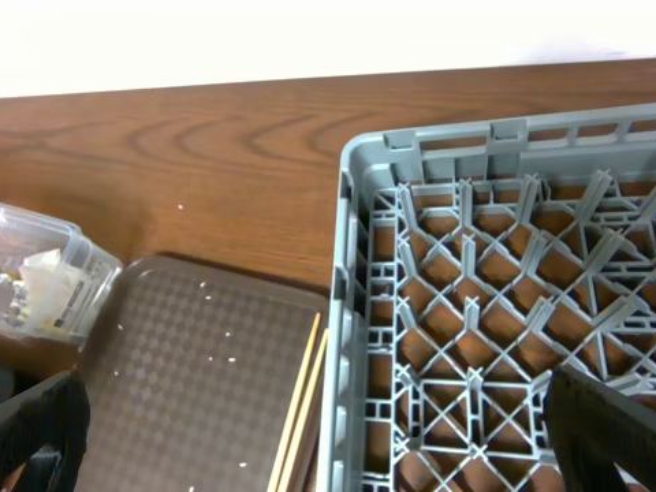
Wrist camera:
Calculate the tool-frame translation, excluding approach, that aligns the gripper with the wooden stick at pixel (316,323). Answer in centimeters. Left: 0.6 centimeters; down: 19.4 centimeters.
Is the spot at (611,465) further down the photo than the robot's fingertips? Yes.
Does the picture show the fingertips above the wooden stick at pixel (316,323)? No.
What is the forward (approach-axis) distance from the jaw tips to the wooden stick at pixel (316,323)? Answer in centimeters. Roughly 31.2 centimeters.
